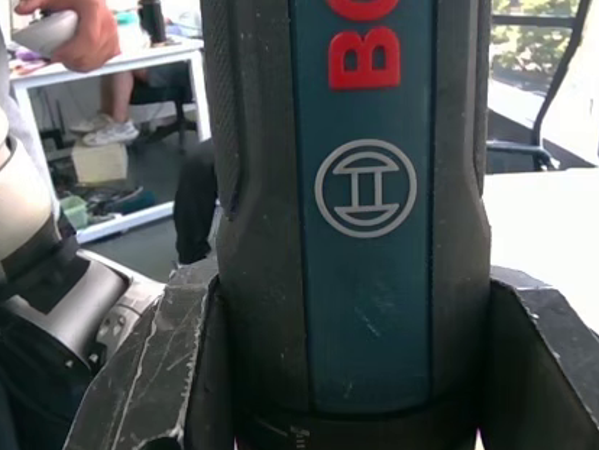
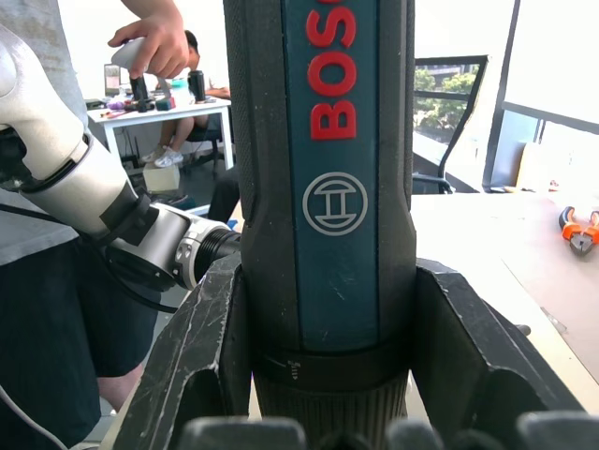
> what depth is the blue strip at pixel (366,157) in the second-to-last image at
64 mm.
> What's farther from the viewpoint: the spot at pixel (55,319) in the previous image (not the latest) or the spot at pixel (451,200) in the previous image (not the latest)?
The spot at pixel (55,319) in the previous image (not the latest).
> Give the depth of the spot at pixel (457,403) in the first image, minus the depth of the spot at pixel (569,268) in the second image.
-380 mm.
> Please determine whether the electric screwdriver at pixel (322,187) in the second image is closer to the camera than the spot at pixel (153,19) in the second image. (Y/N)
Y.
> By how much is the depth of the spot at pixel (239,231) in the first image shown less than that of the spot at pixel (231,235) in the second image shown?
221 mm.
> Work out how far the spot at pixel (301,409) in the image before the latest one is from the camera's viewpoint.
76 mm.
